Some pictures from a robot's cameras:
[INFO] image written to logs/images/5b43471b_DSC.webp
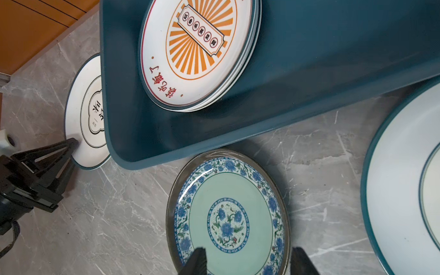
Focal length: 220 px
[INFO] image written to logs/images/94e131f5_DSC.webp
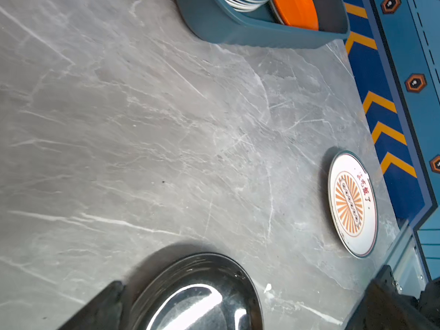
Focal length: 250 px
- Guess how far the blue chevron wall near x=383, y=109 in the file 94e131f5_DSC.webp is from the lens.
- 618mm.
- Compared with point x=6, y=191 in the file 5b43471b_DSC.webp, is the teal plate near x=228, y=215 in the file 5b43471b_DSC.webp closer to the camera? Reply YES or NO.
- YES.
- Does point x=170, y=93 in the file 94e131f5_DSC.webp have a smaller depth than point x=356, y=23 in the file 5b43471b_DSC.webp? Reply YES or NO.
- NO.
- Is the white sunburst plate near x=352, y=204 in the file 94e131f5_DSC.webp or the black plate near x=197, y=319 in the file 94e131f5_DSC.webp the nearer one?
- The black plate.
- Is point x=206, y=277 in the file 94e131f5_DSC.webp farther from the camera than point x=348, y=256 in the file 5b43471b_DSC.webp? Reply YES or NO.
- YES.
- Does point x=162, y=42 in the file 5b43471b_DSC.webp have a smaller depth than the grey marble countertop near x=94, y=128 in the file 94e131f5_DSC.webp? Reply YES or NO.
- NO.
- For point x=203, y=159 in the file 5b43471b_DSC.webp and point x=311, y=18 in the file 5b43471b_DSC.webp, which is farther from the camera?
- Point x=203, y=159 in the file 5b43471b_DSC.webp.
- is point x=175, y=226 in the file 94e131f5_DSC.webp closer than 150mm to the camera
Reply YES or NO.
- NO.
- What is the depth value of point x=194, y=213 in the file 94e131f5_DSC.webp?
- 259mm.
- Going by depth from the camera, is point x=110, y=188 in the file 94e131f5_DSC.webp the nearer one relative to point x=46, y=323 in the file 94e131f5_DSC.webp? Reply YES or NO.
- NO.
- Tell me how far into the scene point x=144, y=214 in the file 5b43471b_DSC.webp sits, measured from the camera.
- 321mm.
